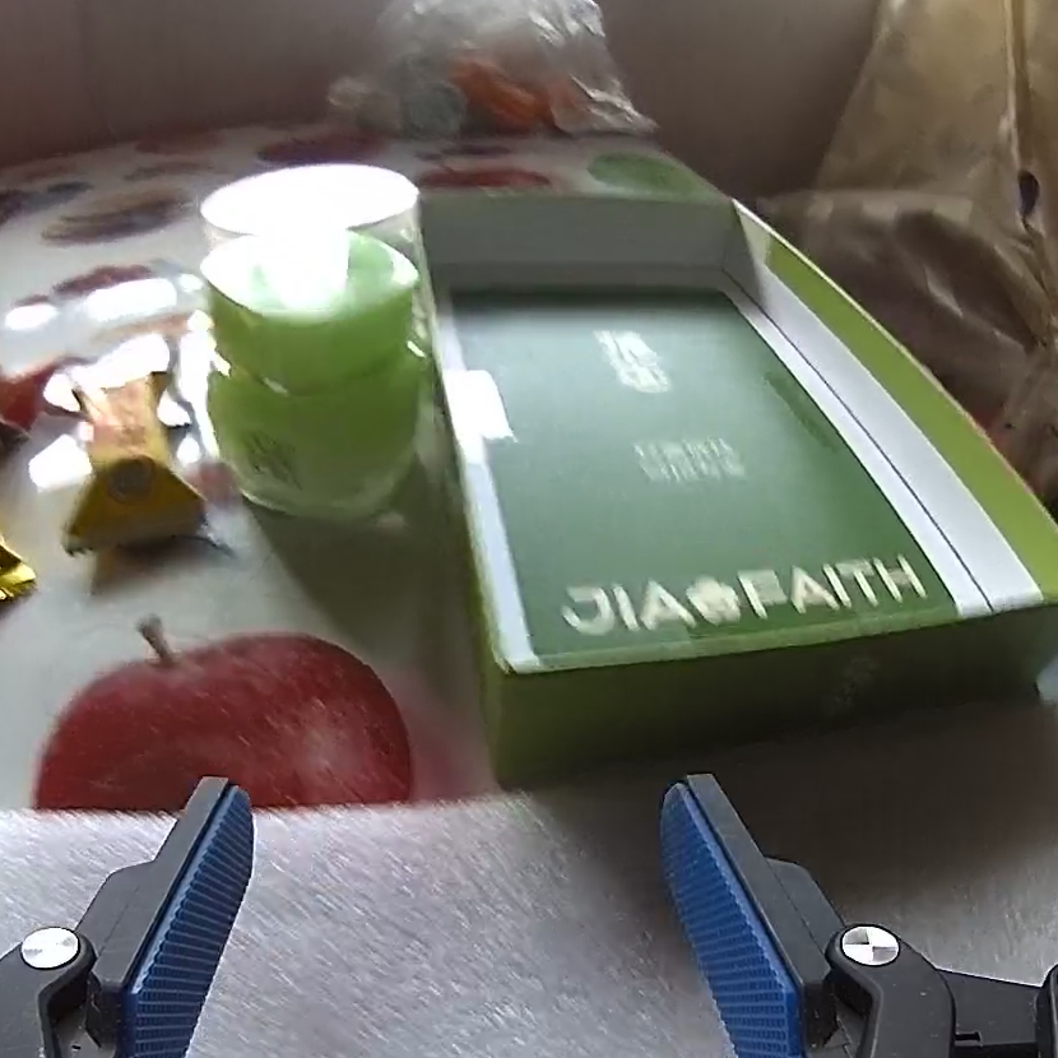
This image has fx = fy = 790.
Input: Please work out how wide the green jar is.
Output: Roughly 0.055m
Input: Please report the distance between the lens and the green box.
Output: Roughly 0.204m
